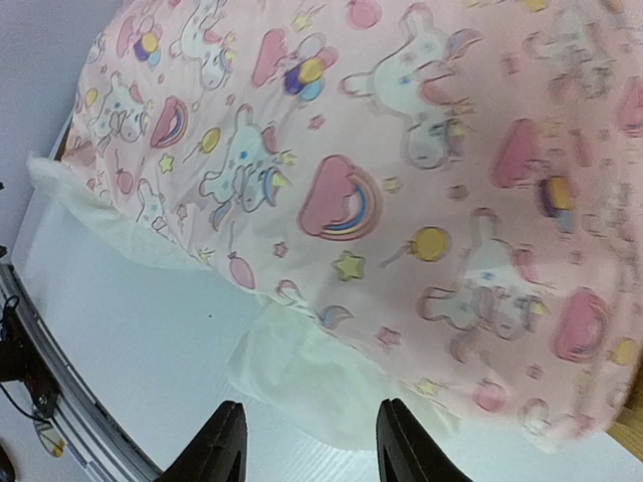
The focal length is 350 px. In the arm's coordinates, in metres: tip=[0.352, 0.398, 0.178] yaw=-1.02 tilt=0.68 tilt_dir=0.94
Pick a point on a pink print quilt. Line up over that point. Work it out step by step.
Pink print quilt: pixel (416, 173)
Spot straight below the gripper: (359, 365)
Gap right in the image ~ 0.033 m
Gap up in the image ~ 0.084 m
Image right, in the arm's axes = (cos(yaw), sin(yaw)) = (cos(-1.02), sin(-1.02)) = (0.523, -0.852)
Image up, in the arm's axes = (-sin(yaw), cos(yaw)) = (0.852, 0.523)
Move = gap right * image right + gap up * image up = 0.033 * (0.523, -0.852) + 0.084 * (0.852, 0.523) = (0.089, 0.016) m
Target = tip + move = (0.352, 0.398) + (0.089, 0.016) = (0.441, 0.414) m
Length of the move = sqrt(0.089**2 + 0.016**2) = 0.090 m
Lined up before moving (within 0.02 m)? 0.090 >= 0.02, so no
